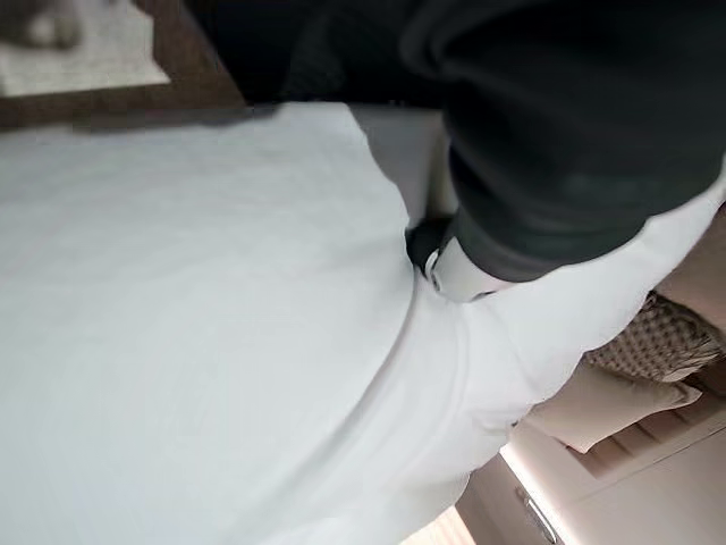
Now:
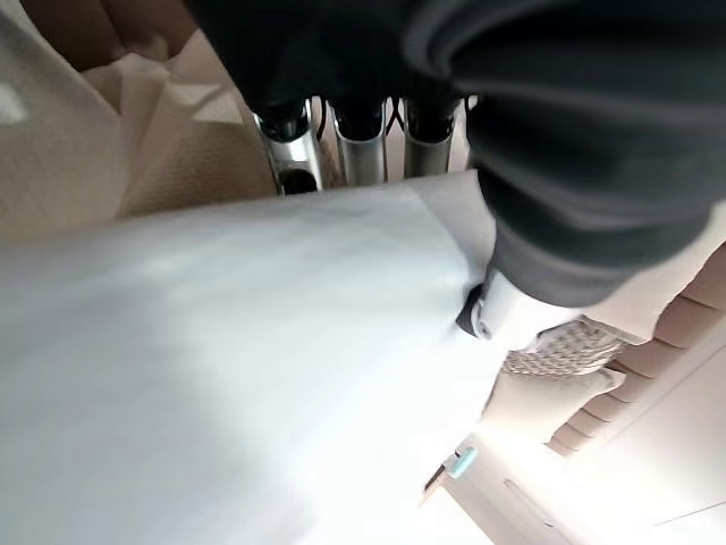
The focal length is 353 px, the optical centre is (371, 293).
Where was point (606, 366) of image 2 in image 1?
[686, 378]
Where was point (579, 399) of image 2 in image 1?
[641, 410]
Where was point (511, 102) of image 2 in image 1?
on the gripper
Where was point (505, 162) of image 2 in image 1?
on the gripper
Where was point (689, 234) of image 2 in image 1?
on the gripper
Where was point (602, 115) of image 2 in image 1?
on the gripper
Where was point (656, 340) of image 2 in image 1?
out of view
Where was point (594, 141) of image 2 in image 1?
on the gripper
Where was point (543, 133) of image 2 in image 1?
on the gripper
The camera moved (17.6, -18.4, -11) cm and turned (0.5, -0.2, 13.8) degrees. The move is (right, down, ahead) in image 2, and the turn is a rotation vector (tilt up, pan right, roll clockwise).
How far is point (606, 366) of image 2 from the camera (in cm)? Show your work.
Match in image 1: (686, 378)
Lens distortion: small
With the camera's turn undone = (686, 378) rotated by (-0.5, 0.2, -13.8) degrees = (700, 303)
Parallax in x = 700 − 606 = 94 px
Pixels from centre = 700 − 371 = 329 px
Depth = (focal length × move right − pixels from centre × move ahead) ÷ parallax = (353 × 17.6 − 329 × (-11)) ÷ 94 = (6212.8 − (-3619)) ÷ 94 = 9831.8 ÷ 94 = 104.6 cm
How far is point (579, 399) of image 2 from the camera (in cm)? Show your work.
Match in image 1: (641, 410)
Lens distortion: small
With the camera's turn undone = (641, 410) rotated by (-0.5, 0.2, -13.8) degrees = (664, 345)
Parallax in x = 664 − 579 = 85 px
Pixels from centre = 664 − 371 = 293 px
Depth = (focal length × move right − pixels from centre × move ahead) ÷ parallax = (353 × 17.6 − 293 × (-11)) ÷ 85 = (6212.8 − (-3223)) ÷ 85 = 9435.8 ÷ 85 = 111.0 cm
